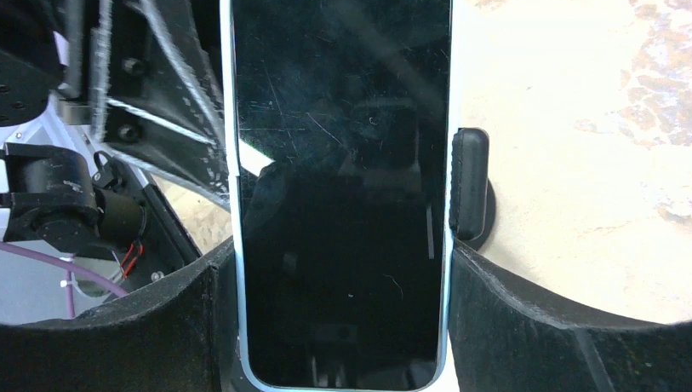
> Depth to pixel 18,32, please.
203 millimeters
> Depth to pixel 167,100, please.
157 millimeters
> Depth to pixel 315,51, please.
113 millimeters
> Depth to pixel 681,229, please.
291 millimeters
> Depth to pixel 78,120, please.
162 millimeters
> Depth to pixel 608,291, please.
295 millimeters
